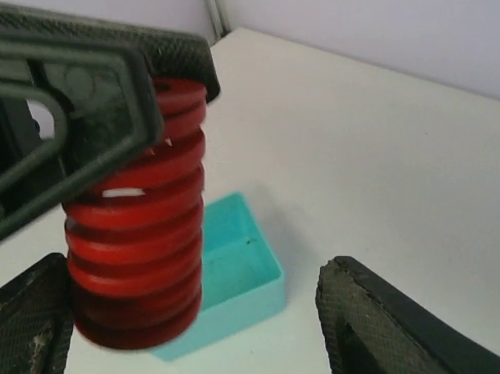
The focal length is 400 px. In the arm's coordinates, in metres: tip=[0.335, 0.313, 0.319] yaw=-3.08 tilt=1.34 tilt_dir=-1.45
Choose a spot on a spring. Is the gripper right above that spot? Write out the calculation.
Spring: pixel (133, 229)
Going straight down, the gripper lands at: (193, 276)
Offset right in the picture ≈ -0.005 m
Offset up in the picture ≈ -0.004 m
Picture right, in the arm's axes = (cos(yaw), sin(yaw)) = (cos(-3.08), sin(-3.08)) = (-0.998, -0.062)
Picture up, in the arm's axes = (-sin(yaw), cos(yaw)) = (0.062, -0.998)
Move = offset right × picture right + offset up × picture up = -0.005 × (-0.998, -0.062) + (-0.004) × (0.062, -0.998) = (0.005, 0.004) m
Target = tip + move = (0.335, 0.313) + (0.005, 0.004) = (0.340, 0.317) m
Length of the move = √(0.005² + 0.004²) = 0.006 m
Lined up (within 0.02 m)? 0.006 < 0.02, so yes
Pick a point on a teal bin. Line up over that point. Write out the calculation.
Teal bin: pixel (243, 270)
Going straight down, the gripper lands at: (193, 276)
Offset right in the picture ≈ -0.024 m (measured in the arm's xy plane; from this camera angle, the point appears right of the landing spot)
Offset up in the picture ≈ 0.182 m
Picture right, in the arm's axes = (cos(yaw), sin(yaw)) = (cos(-3.08), sin(-3.08)) = (-0.998, -0.062)
Picture up, in the arm's axes = (-sin(yaw), cos(yaw)) = (0.062, -0.998)
Move = offset right × picture right + offset up × picture up = -0.024 × (-0.998, -0.062) + 0.182 × (0.062, -0.998) = (0.035, -0.180) m
Target = tip + move = (0.335, 0.313) + (0.035, -0.180) = (0.370, 0.133) m
Length of the move = √(0.035² + (-0.180)²) = 0.183 m
Lined up before moving (within 0.02 m)? 0.183 ≥ 0.02, so no
